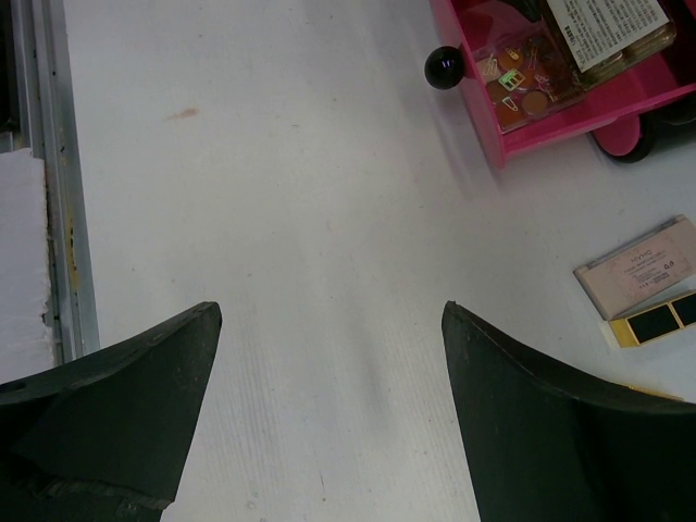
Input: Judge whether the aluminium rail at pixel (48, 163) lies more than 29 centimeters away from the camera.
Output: yes
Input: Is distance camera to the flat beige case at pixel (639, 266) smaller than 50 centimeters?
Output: yes
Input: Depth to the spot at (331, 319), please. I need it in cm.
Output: ~34.9 centimeters
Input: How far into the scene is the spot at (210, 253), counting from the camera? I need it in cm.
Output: ~36.7 centimeters
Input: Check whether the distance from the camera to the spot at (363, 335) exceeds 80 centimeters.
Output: no
